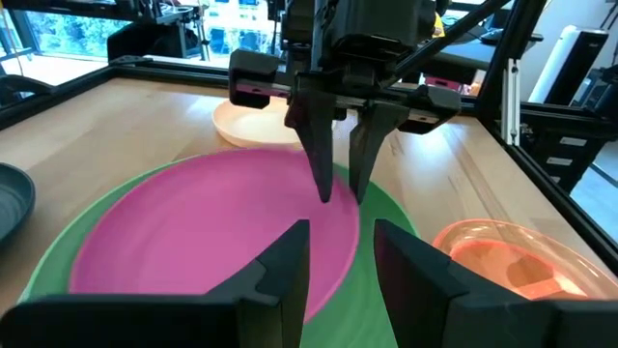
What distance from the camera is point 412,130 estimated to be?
26.8cm

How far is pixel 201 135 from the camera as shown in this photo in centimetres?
44.7

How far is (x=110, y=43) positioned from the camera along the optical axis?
211.7cm

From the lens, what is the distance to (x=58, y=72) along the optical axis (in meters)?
2.806

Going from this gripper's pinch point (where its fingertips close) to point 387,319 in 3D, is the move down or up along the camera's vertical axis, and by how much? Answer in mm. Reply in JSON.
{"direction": "down", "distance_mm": 78}

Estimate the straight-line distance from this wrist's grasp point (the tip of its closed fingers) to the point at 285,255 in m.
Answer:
0.037

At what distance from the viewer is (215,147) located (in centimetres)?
42.5

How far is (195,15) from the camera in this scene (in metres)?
2.096

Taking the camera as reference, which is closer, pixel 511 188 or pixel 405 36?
pixel 405 36

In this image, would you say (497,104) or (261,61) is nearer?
(261,61)

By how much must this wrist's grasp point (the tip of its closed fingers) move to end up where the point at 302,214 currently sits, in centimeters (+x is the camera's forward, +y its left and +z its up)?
(15.2, 1.8, -1.2)

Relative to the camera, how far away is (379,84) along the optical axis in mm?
236

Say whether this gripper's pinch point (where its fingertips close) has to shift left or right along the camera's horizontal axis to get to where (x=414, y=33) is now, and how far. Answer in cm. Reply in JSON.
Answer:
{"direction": "right", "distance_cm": 5.1}

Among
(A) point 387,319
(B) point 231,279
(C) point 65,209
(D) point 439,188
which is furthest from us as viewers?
(D) point 439,188

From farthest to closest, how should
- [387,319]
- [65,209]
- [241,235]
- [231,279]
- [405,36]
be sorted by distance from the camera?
[65,209]
[241,235]
[387,319]
[405,36]
[231,279]

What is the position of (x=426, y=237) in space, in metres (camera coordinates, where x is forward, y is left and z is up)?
(0.313, -0.115, -0.060)

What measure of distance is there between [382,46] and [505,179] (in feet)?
1.071

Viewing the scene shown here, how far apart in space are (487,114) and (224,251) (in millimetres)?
543

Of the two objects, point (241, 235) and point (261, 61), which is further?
point (241, 235)

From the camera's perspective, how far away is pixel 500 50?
53.4 centimetres

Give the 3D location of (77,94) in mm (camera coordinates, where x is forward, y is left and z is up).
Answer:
(528, 399, 141)

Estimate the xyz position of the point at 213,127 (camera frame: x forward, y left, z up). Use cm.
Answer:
(47.3, 14.8, 7.6)

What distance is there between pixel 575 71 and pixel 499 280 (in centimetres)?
159.4

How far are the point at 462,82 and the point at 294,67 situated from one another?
45.2cm

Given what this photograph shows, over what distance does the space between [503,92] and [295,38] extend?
37.3cm

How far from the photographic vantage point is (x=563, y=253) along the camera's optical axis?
0.967 ft

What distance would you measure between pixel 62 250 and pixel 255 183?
151 mm
